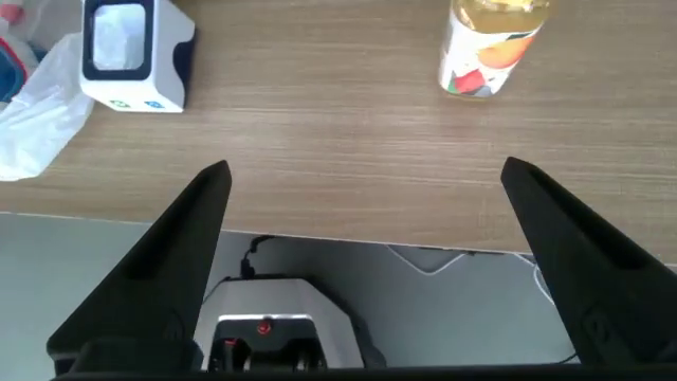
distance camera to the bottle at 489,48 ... 0.246 m
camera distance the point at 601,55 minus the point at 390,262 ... -0.714 m
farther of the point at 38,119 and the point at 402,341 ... the point at 402,341
